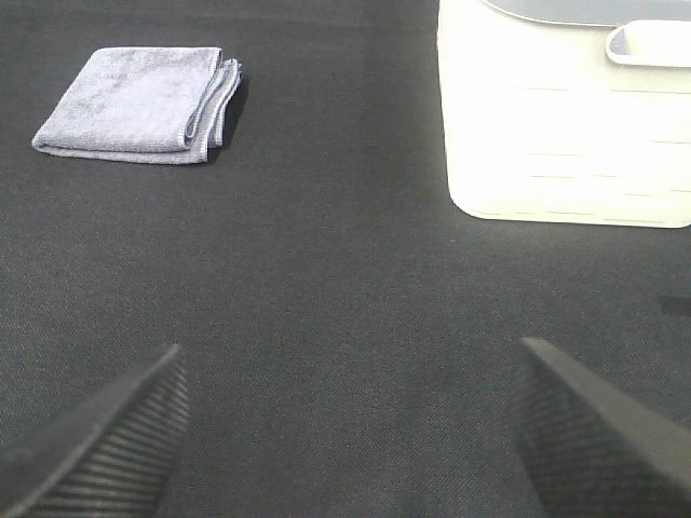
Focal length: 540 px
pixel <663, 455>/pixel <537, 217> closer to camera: pixel <663, 455>
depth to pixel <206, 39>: 65 centimeters
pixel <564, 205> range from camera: 43 centimeters
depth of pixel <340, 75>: 61 centimeters
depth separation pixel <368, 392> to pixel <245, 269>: 7 centimeters
